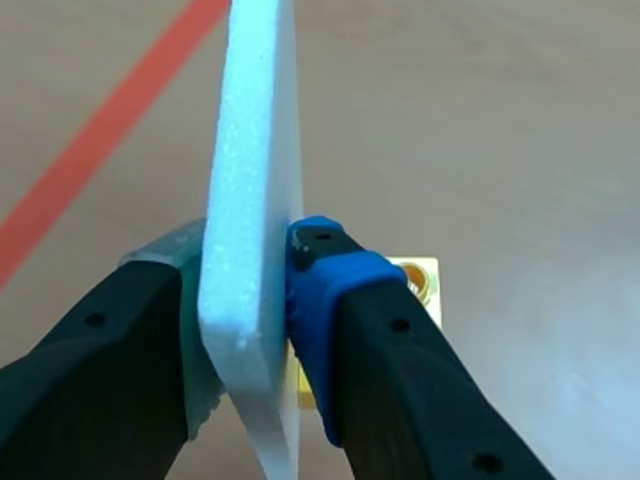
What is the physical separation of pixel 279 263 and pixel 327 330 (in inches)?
0.52

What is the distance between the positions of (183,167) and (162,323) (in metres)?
0.205

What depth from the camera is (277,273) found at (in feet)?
0.339

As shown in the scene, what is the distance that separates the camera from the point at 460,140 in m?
0.289

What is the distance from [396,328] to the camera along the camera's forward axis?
0.091 meters

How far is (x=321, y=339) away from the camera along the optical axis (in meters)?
0.102

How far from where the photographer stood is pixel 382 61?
315 millimetres

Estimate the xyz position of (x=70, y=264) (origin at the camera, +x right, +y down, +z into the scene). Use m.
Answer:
(-0.099, 0.010, 0.276)

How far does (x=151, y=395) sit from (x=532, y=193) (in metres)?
0.210

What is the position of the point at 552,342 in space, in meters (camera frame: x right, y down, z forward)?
(0.082, 0.036, 0.243)

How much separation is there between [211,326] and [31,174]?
0.248 meters

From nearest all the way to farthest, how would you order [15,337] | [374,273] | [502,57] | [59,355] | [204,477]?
[59,355] → [374,273] → [204,477] → [15,337] → [502,57]

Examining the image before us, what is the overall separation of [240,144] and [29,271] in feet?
0.696

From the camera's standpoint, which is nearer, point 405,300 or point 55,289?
point 405,300

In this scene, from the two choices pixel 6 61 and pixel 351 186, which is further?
pixel 6 61

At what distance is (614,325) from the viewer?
24.4 cm

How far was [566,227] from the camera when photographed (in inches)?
10.42

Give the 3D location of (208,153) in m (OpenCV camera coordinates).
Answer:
(-0.048, -0.037, 0.298)

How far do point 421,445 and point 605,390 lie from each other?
18.9 cm

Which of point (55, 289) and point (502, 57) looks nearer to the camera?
point (55, 289)

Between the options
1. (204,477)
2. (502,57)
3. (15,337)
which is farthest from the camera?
(502,57)

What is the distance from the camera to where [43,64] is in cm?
33.5

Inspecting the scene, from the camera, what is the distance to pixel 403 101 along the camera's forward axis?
303 millimetres
